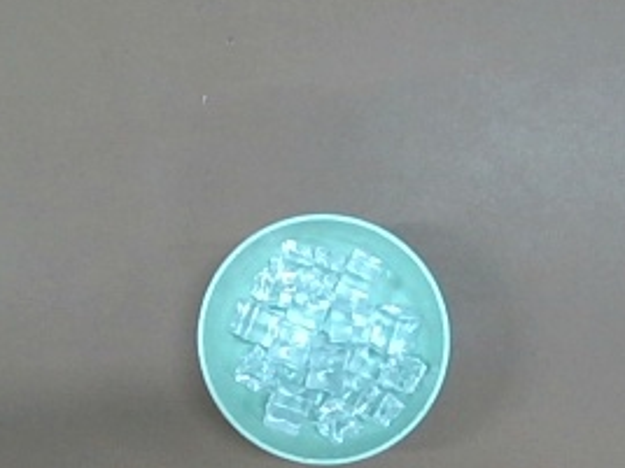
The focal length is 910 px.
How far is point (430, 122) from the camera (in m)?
0.519
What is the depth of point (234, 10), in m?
0.512
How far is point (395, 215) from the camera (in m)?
0.526
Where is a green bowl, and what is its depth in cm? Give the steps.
Position in the image: (413, 287)
Edge pixels: (199, 339), (448, 339)
Apparent span = 448 − 199 = 249 px
Real span ≈ 13.5 cm
Depth = focal length × real span ÷ apparent span = 910 × 13.5 ÷ 249 = 49.3 cm
